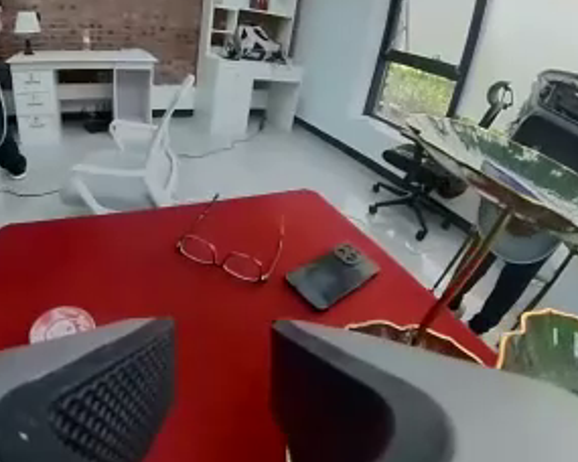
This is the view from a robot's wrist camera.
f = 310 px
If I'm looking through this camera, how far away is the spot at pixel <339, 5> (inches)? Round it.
108 inches or so.

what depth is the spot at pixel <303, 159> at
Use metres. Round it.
About 2.89 metres from the camera.

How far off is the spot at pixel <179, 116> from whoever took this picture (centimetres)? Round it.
Its depth is about 316 centimetres.

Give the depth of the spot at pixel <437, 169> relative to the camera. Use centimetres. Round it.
Approximately 202 centimetres.

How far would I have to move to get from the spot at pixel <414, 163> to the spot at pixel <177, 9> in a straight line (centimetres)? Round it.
That's roughly 267 centimetres.

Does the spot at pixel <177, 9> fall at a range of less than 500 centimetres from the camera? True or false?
True

